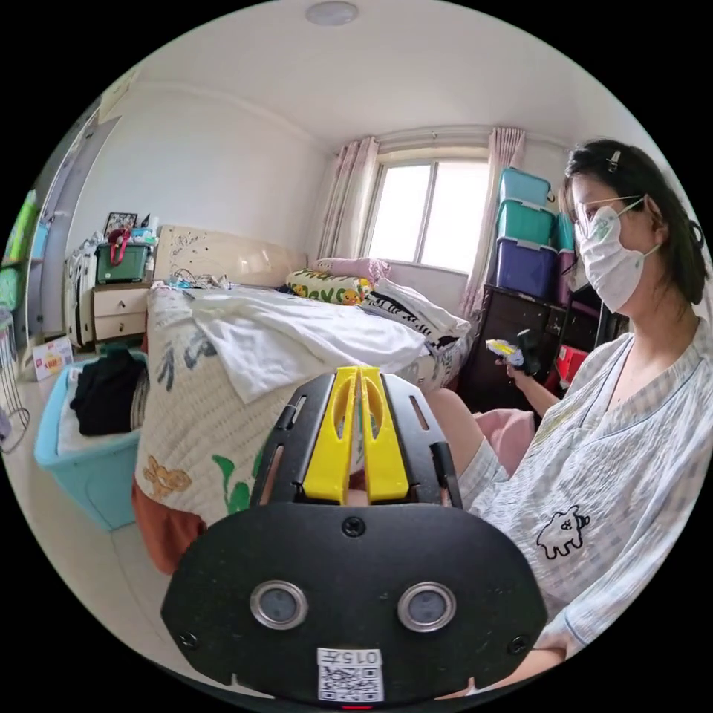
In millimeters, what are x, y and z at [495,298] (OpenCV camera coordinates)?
(1345, -630, 1716)

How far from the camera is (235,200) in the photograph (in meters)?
2.431

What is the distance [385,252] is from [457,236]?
130.9cm

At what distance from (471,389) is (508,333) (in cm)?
70.6

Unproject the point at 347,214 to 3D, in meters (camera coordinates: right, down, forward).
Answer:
(-0.199, -2.718, 3.225)

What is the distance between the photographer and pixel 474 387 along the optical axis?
200.4 centimetres

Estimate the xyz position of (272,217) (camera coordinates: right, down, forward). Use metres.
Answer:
(-1.588, -2.698, 3.090)

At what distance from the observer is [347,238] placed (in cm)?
333.3

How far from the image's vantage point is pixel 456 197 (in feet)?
8.193

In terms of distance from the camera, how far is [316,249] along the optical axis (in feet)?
12.318

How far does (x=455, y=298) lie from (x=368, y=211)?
2.412 m

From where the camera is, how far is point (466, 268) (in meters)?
2.653

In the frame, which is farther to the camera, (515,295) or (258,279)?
(258,279)

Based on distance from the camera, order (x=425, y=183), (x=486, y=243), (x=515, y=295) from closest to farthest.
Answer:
(x=515, y=295)
(x=486, y=243)
(x=425, y=183)

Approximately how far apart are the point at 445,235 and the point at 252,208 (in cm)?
329.4

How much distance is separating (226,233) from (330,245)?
6.169 ft

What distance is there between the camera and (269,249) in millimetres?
3335

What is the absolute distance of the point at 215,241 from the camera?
2.504m

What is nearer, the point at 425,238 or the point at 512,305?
the point at 512,305

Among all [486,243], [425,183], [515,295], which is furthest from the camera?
[425,183]

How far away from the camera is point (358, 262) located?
108.49 inches

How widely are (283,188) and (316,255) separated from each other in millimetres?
1523

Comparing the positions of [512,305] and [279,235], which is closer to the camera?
[512,305]
